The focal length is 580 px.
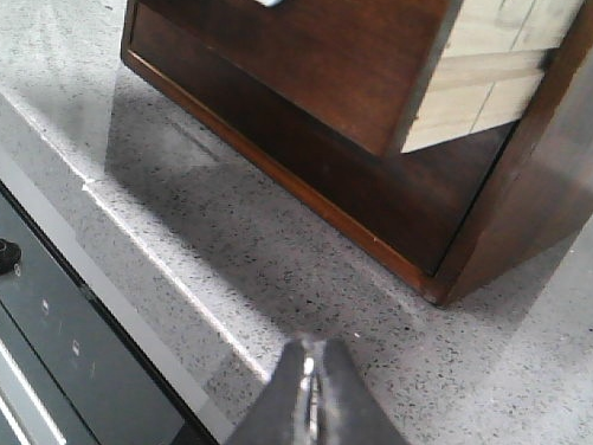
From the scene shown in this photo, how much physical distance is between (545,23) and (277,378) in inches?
7.86

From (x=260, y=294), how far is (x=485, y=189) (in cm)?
12.7

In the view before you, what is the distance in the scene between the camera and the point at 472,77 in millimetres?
211

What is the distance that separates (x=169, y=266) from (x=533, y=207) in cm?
21.1

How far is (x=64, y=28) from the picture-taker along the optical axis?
52.4 cm

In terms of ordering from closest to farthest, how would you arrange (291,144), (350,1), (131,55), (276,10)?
(350,1) → (276,10) → (291,144) → (131,55)

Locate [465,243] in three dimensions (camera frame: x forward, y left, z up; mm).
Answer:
(308, -91, -11)

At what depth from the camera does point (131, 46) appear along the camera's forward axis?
0.491m

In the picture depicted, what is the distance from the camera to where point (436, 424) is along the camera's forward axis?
0.257 meters

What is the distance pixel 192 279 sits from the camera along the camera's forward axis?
0.958ft

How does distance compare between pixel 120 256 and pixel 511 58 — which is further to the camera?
pixel 120 256

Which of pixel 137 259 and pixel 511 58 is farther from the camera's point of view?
pixel 137 259

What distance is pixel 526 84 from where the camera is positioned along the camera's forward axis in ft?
0.833

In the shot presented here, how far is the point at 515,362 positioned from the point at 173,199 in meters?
0.215

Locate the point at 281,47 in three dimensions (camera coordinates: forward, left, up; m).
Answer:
(0.214, 0.006, 0.064)

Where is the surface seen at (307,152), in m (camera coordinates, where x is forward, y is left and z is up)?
(0.376, -0.007, 0.046)

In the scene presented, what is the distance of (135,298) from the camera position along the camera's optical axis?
1.030ft

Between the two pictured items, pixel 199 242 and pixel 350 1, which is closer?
pixel 350 1

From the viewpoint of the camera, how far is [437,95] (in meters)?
0.197

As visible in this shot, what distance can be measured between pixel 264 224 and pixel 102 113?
0.151 meters

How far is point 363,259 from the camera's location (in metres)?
0.352

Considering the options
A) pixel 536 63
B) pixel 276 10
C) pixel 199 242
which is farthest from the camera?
pixel 199 242

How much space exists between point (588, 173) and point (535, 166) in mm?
129
